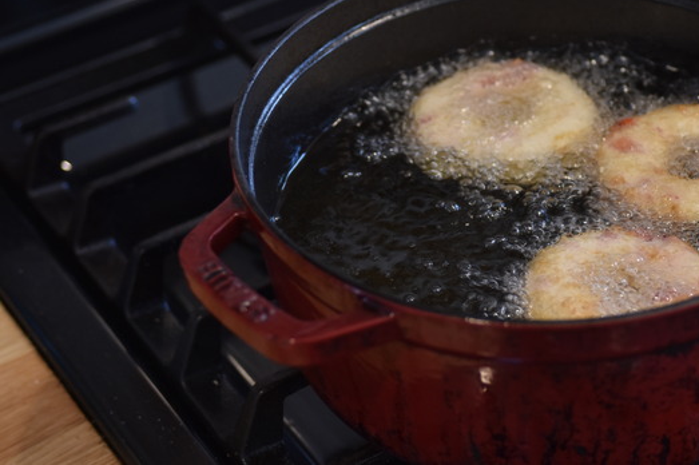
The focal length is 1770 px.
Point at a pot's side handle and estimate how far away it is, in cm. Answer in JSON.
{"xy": [258, 309], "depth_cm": 58.5}
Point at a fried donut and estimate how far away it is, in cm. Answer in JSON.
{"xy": [692, 162], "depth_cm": 72.4}
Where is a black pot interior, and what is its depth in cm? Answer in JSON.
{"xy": [548, 19], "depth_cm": 76.9}
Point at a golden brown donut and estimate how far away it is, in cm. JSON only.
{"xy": [615, 274], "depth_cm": 66.3}
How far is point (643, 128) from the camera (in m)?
0.74
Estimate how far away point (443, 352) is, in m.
0.58
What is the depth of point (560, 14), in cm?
76.6
